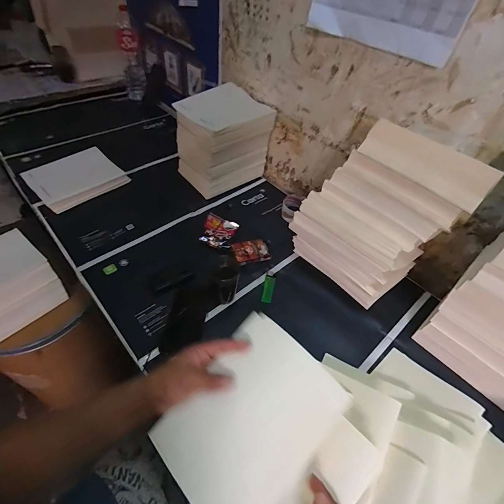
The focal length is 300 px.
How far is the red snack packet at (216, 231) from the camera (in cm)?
77.9
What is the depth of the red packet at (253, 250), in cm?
74.1
